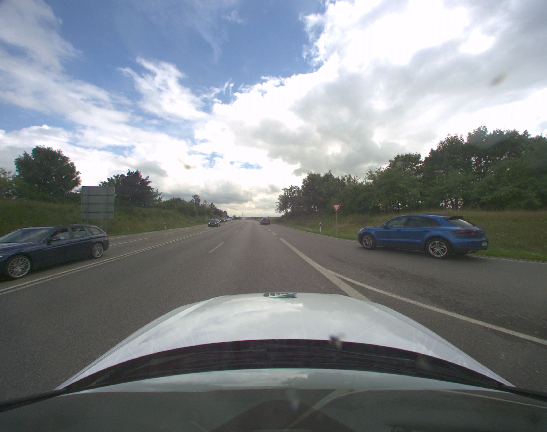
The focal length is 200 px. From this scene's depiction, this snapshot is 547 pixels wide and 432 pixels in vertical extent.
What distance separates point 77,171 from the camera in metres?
32.2

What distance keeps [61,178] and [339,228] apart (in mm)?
39285

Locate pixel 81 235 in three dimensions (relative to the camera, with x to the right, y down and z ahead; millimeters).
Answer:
(-8006, 819, 8380)

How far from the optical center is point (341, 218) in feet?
95.9

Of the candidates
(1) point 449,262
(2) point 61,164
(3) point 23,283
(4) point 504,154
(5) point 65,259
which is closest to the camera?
(3) point 23,283

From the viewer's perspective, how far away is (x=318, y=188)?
41.0m

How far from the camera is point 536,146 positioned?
15941 mm

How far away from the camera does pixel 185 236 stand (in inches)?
701

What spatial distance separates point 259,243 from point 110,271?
7016 mm

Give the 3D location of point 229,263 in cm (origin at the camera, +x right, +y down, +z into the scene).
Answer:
(-164, 165, 704)

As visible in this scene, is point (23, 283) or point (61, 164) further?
point (61, 164)

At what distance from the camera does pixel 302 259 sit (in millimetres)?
7330

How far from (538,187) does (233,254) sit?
23.1 meters

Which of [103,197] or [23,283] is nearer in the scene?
[23,283]

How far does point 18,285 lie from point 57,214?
26.1 metres

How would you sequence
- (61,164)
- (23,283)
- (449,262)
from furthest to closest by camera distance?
(61,164) → (449,262) → (23,283)

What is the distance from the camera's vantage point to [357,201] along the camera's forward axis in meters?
26.9

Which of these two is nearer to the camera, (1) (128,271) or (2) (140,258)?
(1) (128,271)

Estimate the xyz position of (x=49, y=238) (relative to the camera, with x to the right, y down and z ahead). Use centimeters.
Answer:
(-744, 78, 668)

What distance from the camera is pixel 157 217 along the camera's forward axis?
1642 inches

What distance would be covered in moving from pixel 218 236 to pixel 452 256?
599 inches

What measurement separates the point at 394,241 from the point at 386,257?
1477 mm

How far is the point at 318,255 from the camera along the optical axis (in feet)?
26.2
